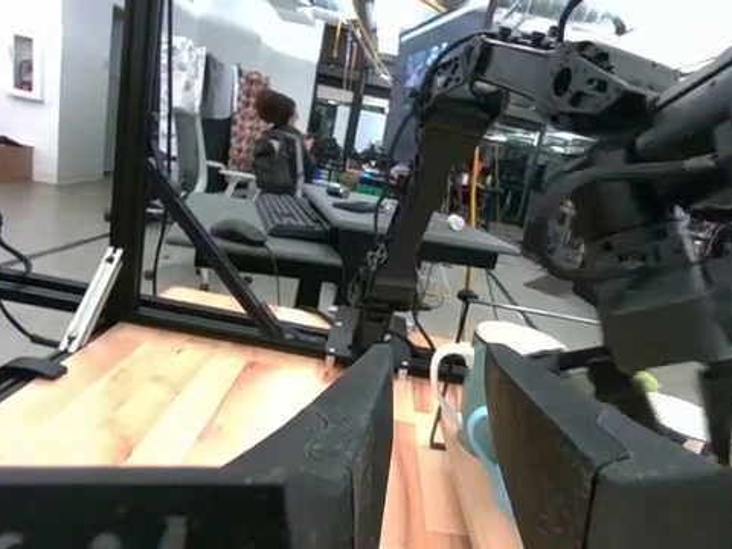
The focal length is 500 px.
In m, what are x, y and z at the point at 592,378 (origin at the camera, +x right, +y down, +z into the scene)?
(0.140, 0.064, 0.294)

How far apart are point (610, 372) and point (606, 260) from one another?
0.227 feet

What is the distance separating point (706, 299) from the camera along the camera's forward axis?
0.225m

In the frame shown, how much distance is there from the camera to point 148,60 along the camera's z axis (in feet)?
2.064

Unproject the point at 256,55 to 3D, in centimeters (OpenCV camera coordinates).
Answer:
(-111.0, -224.6, 513.6)

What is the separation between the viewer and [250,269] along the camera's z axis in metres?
1.009

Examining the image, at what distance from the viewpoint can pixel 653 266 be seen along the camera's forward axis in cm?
26.0

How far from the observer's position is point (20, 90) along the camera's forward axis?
4.433 m

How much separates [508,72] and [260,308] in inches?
18.83

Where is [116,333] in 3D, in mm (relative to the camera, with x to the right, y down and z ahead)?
(-333, 79, 681)

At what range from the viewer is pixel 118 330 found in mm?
691

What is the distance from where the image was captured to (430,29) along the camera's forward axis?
48.37 inches

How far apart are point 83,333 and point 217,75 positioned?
4867 mm

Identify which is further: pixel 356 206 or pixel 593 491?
pixel 356 206

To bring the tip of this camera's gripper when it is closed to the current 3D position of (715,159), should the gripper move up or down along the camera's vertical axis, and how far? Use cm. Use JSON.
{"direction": "up", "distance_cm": 7.5}

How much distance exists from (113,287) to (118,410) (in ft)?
0.776

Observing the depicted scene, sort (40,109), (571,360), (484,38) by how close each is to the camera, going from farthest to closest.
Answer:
(40,109) → (484,38) → (571,360)

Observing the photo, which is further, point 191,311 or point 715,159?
point 191,311

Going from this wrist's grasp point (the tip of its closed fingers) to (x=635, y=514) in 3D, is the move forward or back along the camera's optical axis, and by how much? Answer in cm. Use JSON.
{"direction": "back", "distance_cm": 6.1}

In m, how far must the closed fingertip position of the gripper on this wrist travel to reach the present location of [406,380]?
0.618

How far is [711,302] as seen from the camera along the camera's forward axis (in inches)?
8.86

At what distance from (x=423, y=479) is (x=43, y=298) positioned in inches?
23.77

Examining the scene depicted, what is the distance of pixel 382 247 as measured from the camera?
0.685 metres

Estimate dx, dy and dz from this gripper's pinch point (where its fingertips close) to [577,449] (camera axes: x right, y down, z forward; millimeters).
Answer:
(9, 3, -49)

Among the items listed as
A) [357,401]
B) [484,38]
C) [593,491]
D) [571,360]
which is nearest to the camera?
[593,491]

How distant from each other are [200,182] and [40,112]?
2456mm

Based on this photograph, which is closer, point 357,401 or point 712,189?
point 357,401
